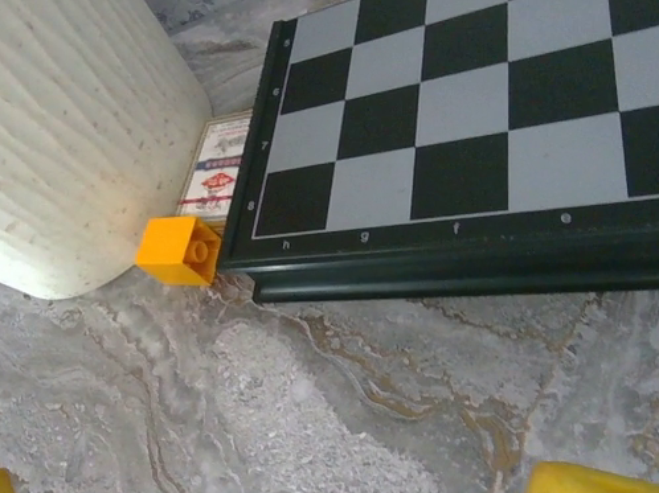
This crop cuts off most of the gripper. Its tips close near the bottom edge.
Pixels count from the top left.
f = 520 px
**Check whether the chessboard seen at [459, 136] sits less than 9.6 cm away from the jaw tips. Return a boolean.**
False

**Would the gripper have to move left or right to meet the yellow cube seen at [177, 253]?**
Left.

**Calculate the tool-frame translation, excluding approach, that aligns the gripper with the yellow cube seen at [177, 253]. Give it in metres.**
0.051 m to the left, 0.032 m down.

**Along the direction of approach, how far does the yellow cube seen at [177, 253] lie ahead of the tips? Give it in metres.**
0.211 m.

